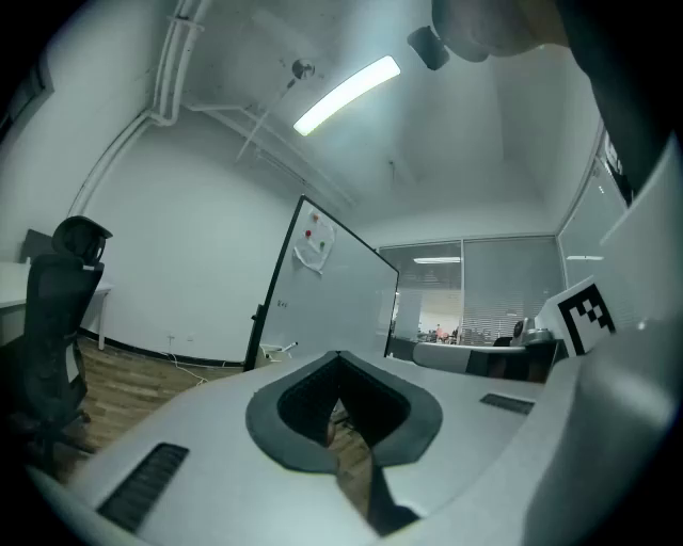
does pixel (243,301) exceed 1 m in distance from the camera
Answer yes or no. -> yes
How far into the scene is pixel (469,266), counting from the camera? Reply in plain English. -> 1.70 m.
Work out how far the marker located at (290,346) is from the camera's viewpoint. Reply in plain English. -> That's 0.64 m.
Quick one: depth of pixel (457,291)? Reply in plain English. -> Roughly 1.72 m from the viewpoint.
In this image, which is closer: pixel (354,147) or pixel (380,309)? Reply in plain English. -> That's pixel (380,309).
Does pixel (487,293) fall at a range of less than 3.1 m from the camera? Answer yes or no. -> yes
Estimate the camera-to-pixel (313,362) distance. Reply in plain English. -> Roughly 0.09 m.
